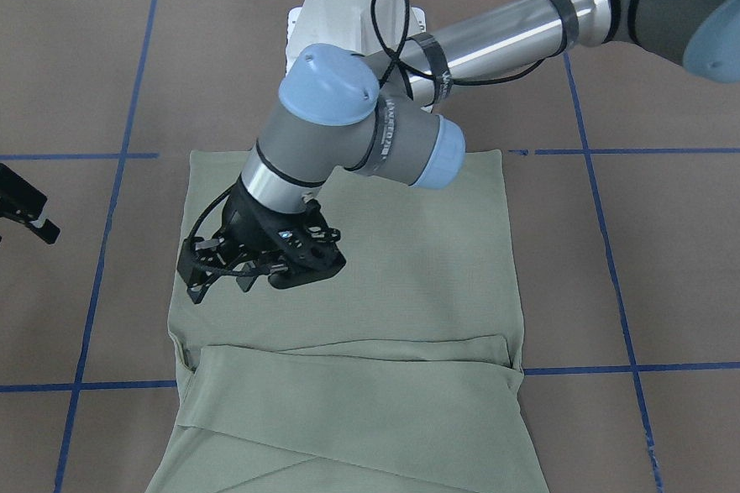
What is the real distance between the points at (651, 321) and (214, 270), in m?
0.64
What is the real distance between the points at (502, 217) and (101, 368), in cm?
65.1
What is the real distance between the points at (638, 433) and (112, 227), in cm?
85.3
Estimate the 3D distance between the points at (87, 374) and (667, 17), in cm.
86.6
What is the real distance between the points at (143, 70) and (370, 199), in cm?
50.2
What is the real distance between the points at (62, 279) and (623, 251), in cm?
87.8
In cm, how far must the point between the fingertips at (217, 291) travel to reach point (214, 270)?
7.4
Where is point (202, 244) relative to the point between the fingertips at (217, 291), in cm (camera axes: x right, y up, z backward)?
1.8, 4.7, 10.5
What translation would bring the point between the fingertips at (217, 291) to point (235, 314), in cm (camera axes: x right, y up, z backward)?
-2.5, -3.1, -16.2
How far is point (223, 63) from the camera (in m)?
1.07
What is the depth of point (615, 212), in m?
0.97
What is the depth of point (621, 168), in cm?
101.4
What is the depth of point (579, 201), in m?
0.97
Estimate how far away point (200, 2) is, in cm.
112.8
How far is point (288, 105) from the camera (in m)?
0.50
